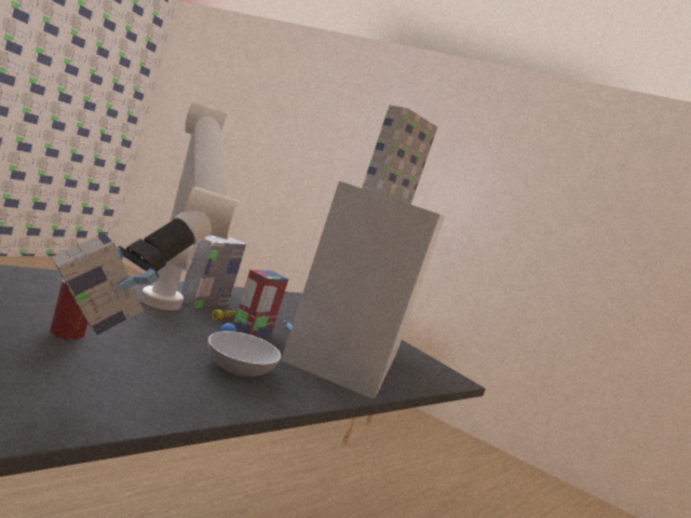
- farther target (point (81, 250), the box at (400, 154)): the box at (400, 154)
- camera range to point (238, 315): 4.5ft
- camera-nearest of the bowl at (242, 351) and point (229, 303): the bowl at (242, 351)
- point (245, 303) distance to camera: 4.5ft
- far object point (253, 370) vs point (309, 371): point (309, 371)
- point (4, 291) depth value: 3.7ft
